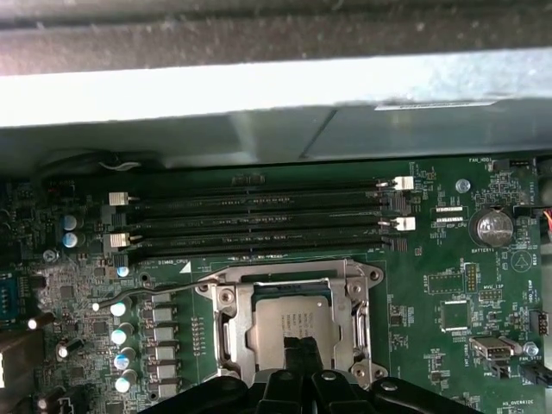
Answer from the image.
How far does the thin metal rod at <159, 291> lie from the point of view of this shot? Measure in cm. 17.9
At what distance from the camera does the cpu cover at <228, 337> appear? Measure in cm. 18.2
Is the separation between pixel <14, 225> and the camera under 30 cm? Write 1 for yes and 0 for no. 1
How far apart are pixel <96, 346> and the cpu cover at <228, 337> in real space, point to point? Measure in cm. 7.4
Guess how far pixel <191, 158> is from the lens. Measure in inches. 6.8
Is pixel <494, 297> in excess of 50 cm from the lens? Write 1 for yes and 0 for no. 0
